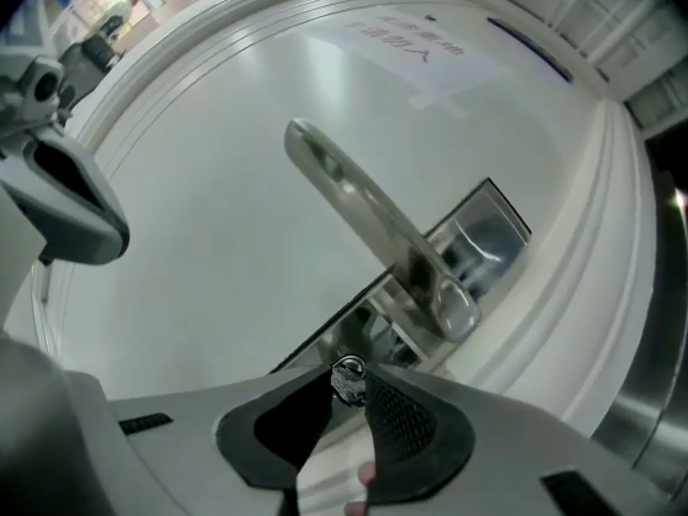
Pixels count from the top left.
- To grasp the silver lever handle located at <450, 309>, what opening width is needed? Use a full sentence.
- The width across the silver lever handle located at <450, 309> works out to 2.1 cm.
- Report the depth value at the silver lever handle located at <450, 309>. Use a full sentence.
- The z-distance from the camera to the silver lever handle located at <450, 309> is 7.3 cm.
